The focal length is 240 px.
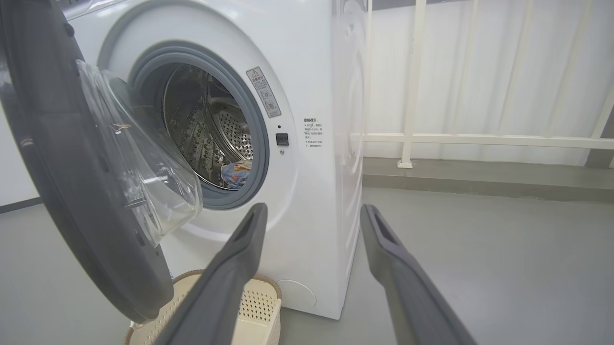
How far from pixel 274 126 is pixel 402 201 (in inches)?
34.11

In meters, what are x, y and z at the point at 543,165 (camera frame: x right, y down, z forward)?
(1.220, -0.133, 1.143)

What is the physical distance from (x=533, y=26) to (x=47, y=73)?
1498 millimetres

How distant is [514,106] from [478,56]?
0.286 meters

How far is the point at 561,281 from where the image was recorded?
0.626 m

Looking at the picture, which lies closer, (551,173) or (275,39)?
(275,39)

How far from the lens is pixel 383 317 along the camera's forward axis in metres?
0.596

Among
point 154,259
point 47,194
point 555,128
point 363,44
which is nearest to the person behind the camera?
point 47,194

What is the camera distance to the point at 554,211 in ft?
3.004

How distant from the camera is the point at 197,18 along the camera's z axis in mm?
369

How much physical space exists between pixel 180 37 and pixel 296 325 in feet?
2.184

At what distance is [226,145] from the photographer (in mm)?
899

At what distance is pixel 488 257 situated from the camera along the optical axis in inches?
29.23

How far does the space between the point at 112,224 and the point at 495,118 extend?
1.466 metres

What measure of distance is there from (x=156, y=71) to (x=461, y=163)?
1389 mm

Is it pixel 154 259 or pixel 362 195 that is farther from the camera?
pixel 362 195

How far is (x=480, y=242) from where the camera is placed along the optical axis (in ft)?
2.644

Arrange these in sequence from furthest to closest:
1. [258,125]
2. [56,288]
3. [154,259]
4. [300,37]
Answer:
[56,288], [258,125], [300,37], [154,259]

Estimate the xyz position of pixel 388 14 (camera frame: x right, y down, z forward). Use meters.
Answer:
(0.392, -0.830, 1.072)

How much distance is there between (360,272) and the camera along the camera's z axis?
73.8 centimetres

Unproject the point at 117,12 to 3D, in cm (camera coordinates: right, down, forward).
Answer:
(-33.1, -31.8, 39.9)

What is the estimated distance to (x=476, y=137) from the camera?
1117 mm

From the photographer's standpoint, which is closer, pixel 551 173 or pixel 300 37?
pixel 300 37
